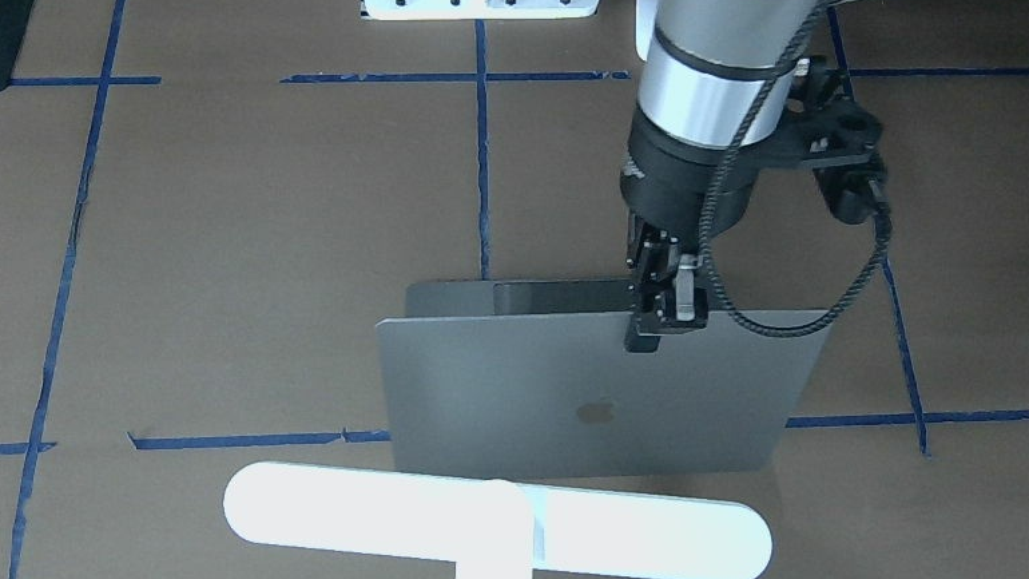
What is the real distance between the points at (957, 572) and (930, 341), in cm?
21.7
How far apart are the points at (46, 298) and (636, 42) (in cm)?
65.3
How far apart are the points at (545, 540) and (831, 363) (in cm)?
50.1
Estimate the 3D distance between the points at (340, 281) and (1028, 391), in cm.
66.6
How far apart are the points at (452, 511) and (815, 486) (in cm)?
46.3
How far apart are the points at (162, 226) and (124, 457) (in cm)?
23.3
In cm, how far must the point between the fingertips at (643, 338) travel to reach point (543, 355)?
6.9
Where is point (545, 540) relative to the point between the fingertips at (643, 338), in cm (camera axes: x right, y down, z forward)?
-6.5, 9.9, -16.0
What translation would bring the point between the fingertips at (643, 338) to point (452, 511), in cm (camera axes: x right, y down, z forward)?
-11.3, 8.4, -15.7
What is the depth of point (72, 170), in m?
0.926
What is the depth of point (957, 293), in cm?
91.7
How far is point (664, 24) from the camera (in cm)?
43.9
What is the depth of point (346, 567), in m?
0.781
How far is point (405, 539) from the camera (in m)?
0.463
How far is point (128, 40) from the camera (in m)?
0.999
